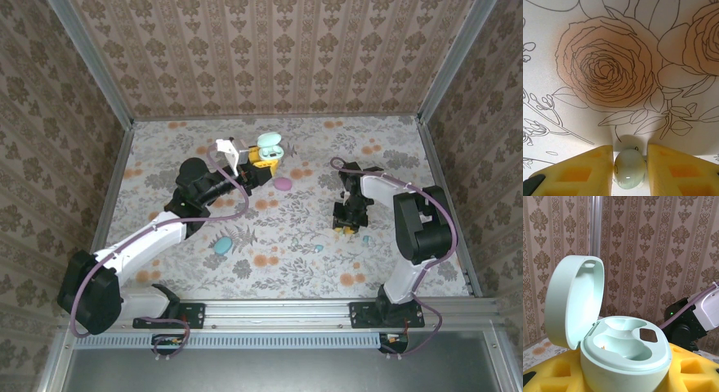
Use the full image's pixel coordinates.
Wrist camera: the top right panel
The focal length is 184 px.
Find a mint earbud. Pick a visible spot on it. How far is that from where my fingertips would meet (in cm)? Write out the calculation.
Where the fingertips would meet: pixel (630, 152), depth ≈ 9.3 cm
Mint earbud: pixel (630, 168), depth ≈ 8.7 cm
Ahead = object depth - fingertip depth = 8.7 - 9.3 = -0.6 cm
Right of the fingertips ≈ 0.0 cm
Down from the fingertips ≈ 0.5 cm
Total distance = √(ahead² + right² + down²) = √((-0.6)² + 0.0² + 0.5²) = 0.8 cm
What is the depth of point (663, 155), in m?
0.077
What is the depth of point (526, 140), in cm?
10.1
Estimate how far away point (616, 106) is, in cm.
7.8
